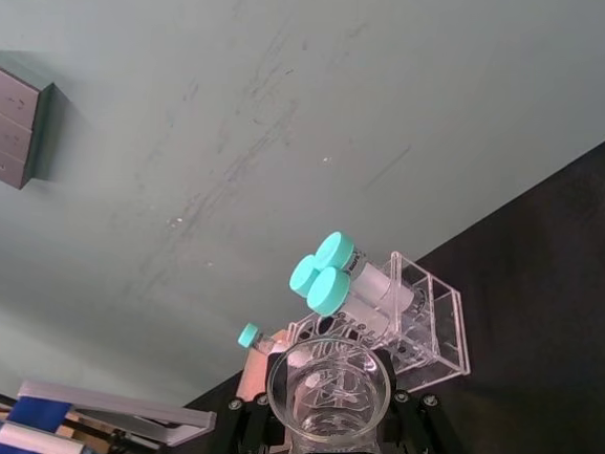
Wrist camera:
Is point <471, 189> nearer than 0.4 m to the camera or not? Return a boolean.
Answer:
false
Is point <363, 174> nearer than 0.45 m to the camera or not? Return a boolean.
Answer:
false
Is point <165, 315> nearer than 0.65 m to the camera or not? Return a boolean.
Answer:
false
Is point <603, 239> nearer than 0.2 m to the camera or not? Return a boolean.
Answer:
false
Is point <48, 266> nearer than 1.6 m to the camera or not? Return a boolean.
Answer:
true
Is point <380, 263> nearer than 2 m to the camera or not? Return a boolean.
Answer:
true
